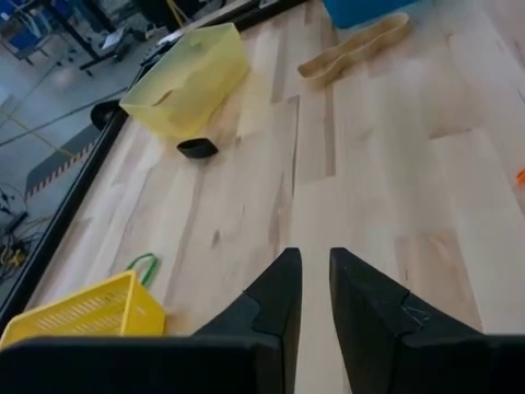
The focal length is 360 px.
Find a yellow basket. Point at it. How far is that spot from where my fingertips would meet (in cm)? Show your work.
Where the fingertips would meet: pixel (315, 262), depth ≈ 11.0 cm
Yellow basket: pixel (174, 97), depth ≈ 48.1 cm
Forward = object depth - fingertip depth = 48.1 - 11.0 = 37.1 cm
Right of the fingertips ≈ -15.8 cm
Down from the fingertips ≈ -15.8 cm
Total distance = sqrt(forward^2 + right^2 + down^2) = sqrt(37.1^2 + (-15.8)^2 + (-15.8)^2) = 43.3 cm
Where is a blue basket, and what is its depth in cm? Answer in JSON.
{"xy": [347, 18], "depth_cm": 48.9}
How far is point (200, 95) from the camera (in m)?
0.51
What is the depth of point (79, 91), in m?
4.14
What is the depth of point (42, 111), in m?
4.31
